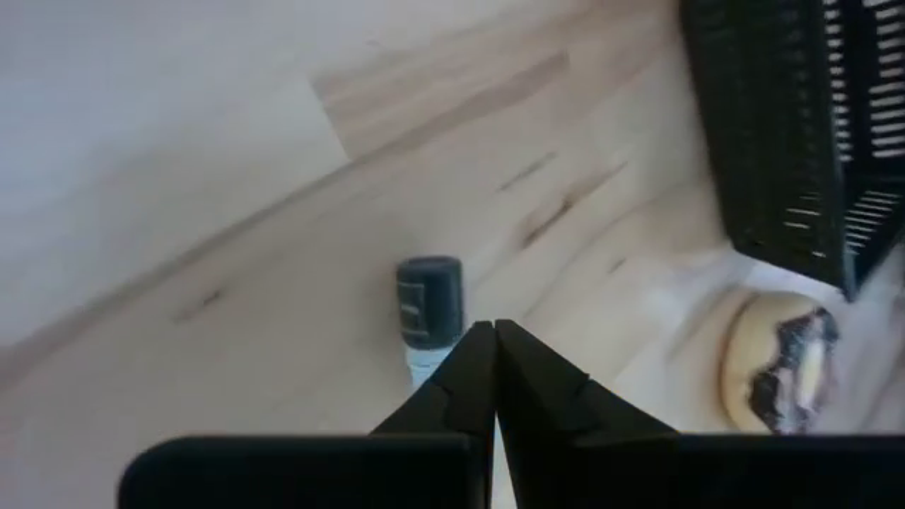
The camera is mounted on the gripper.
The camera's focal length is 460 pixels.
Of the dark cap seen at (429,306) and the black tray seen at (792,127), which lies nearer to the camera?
dark cap

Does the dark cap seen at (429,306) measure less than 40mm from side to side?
yes

